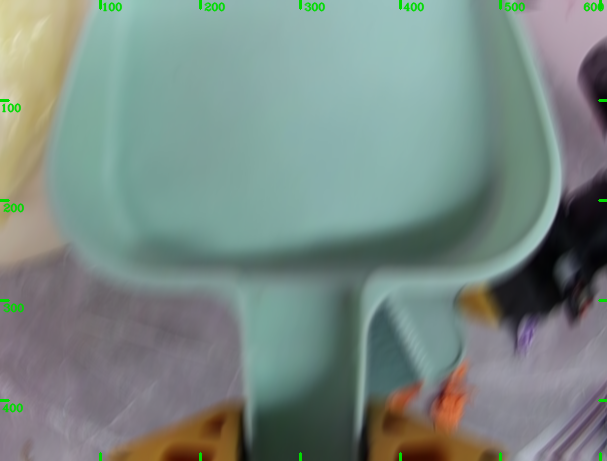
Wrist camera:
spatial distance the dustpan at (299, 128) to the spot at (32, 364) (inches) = 13.2
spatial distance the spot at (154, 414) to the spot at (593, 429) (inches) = 19.1
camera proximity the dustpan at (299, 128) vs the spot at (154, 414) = dustpan at (299, 128)
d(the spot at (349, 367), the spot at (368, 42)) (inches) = 3.8
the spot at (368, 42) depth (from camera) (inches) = 4.6
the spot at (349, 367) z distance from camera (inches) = 2.9
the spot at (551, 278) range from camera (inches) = 8.8
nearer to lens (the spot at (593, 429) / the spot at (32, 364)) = spot at (32, 364)
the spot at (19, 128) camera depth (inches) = 6.6
